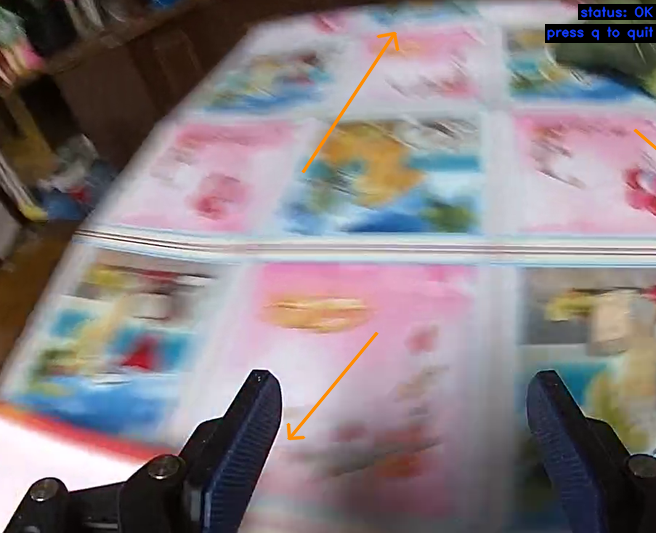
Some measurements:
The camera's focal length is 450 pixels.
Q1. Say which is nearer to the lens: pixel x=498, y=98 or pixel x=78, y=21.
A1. pixel x=498, y=98

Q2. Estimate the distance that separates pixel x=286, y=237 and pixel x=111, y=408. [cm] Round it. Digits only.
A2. 15

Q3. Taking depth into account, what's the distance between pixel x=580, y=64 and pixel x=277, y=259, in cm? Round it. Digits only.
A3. 32

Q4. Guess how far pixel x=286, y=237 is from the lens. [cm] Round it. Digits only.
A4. 27

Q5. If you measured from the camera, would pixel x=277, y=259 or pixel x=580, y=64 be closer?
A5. pixel x=277, y=259

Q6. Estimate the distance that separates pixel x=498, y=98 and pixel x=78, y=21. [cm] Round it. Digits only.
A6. 165

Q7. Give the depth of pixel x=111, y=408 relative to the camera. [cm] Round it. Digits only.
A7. 22

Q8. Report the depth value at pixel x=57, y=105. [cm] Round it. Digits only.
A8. 169

